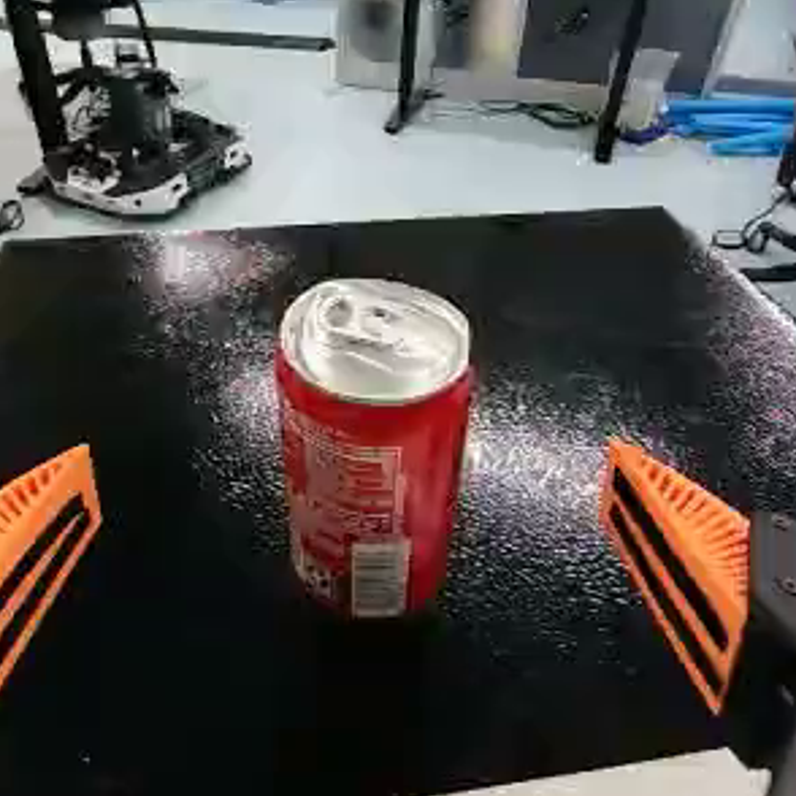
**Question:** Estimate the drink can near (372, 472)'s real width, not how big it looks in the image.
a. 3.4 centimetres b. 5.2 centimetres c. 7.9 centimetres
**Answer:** b.

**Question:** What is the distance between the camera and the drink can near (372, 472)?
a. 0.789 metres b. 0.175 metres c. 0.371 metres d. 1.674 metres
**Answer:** b.

